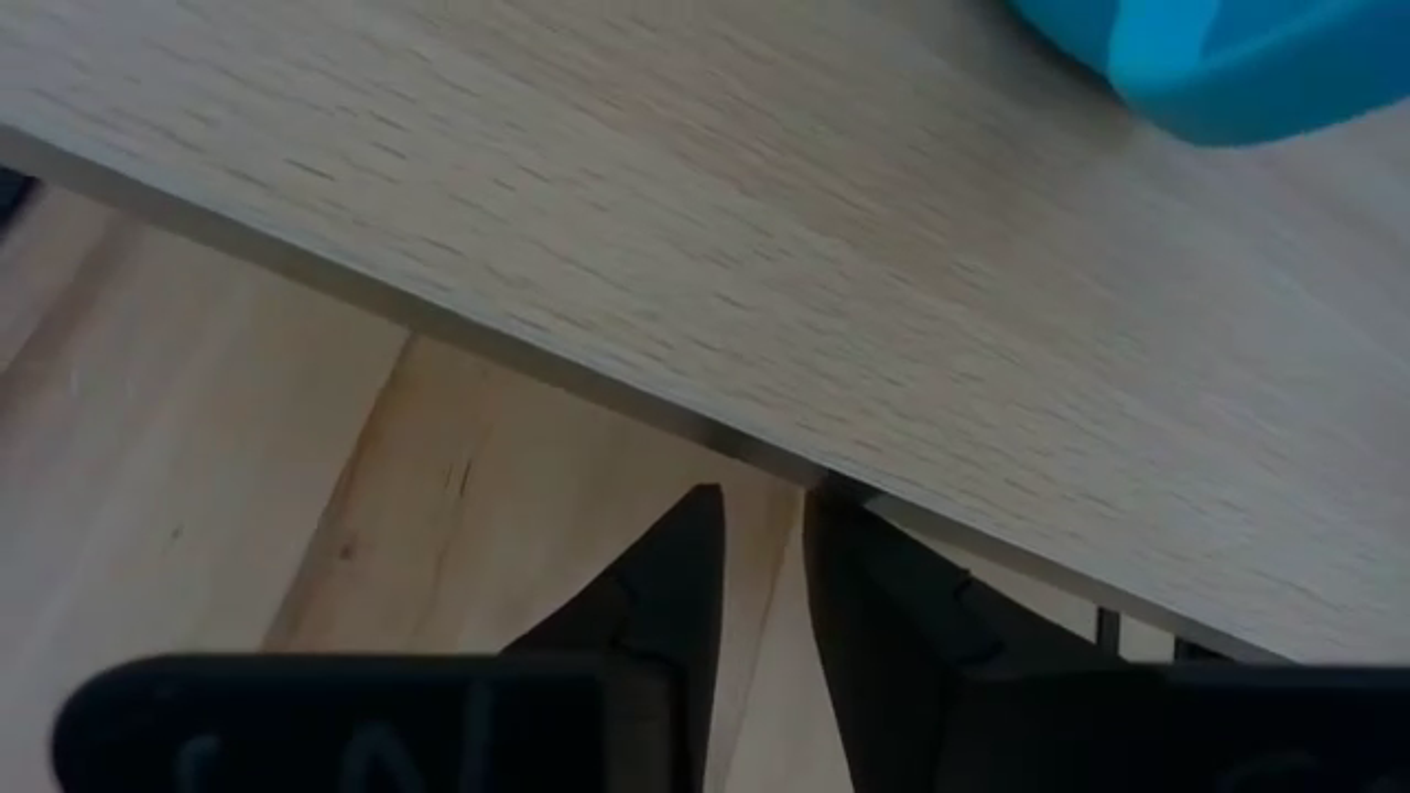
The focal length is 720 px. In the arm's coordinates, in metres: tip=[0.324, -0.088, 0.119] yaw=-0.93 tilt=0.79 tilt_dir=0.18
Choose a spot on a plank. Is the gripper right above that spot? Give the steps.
Plank: at (192, 382)
Spot straight below the gripper: (571, 593)
Offset right in the picture ≈ -0.111 m
Offset up in the picture ≈ 0.053 m
Picture right, in the arm's axes = (cos(yaw), sin(yaw)) = (cos(-0.93), sin(-0.93)) = (0.598, -0.802)
Picture up, in the arm's axes = (-sin(yaw), cos(yaw)) = (0.802, 0.598)
Move = offset right × picture right + offset up × picture up = -0.111 × (0.598, -0.802) + 0.053 × (0.802, 0.598) = (-0.024, 0.121) m
Target = tip + move = (0.324, -0.088) + (-0.024, 0.121) = (0.300, 0.033) m
Distance to move = √((-0.024)² + 0.121²) = 0.123 m
Lined up (within 0.02 m)? 0.123 ≥ 0.02, so no
